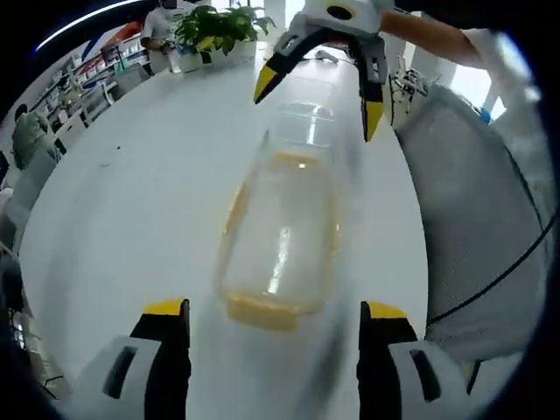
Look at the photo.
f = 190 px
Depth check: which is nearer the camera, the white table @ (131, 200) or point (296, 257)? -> point (296, 257)
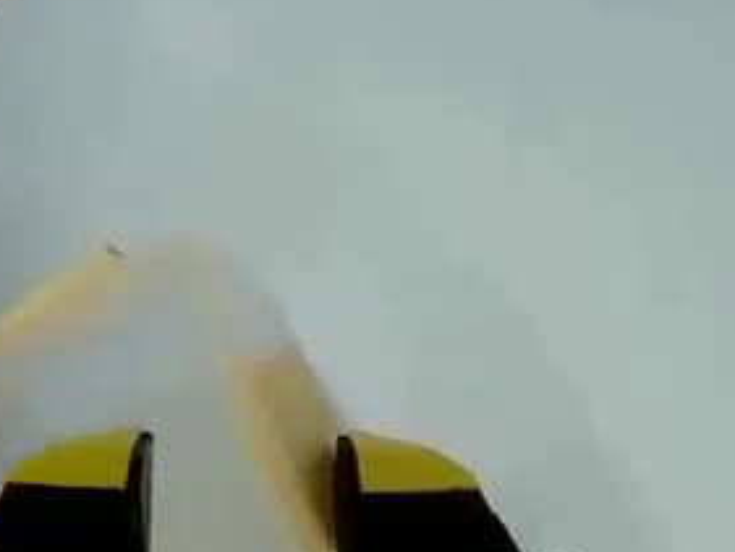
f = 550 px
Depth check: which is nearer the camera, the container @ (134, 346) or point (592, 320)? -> point (592, 320)
